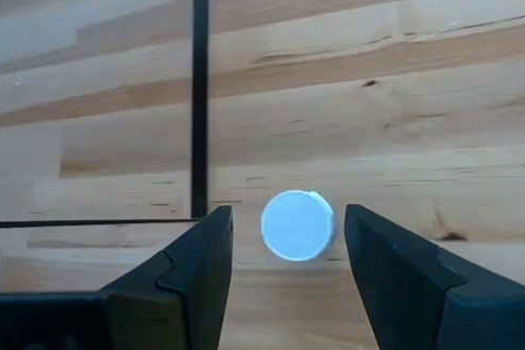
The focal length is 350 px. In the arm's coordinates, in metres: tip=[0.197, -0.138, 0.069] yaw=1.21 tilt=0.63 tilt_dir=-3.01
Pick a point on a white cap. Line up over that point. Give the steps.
White cap: pixel (299, 228)
Spot straight below the gripper: (307, 218)
Gap right in the picture ≈ -0.003 m
Gap up in the picture ≈ -0.003 m
Picture right, in the arm's axes = (cos(yaw), sin(yaw)) = (cos(1.21), sin(1.21)) = (0.353, 0.936)
Picture up, in the arm's axes = (-sin(yaw), cos(yaw)) = (-0.936, 0.353)
Move = gap right × picture right + gap up × picture up = -0.003 × (0.353, 0.936) + (-0.003) × (-0.936, 0.353) = (0.002, -0.004) m
Target = tip + move = (0.197, -0.138) + (0.002, -0.004) = (0.199, -0.142) m
Distance to move = √(0.002² + (-0.004)²) = 0.004 m
Already lined up (within 0.02 m)? 0.004 < 0.02, so yes
